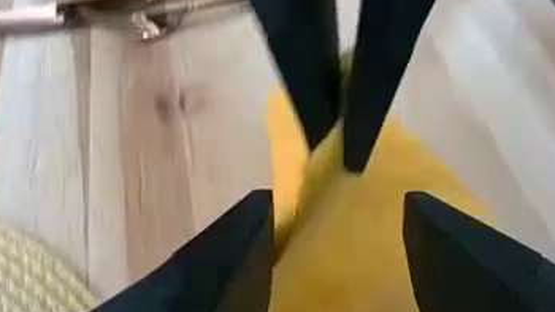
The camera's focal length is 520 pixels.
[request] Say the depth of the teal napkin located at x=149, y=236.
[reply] This image doesn't seem to have a teal napkin in it.
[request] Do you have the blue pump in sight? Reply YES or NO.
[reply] NO
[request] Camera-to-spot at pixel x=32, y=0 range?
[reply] 30.1 centimetres
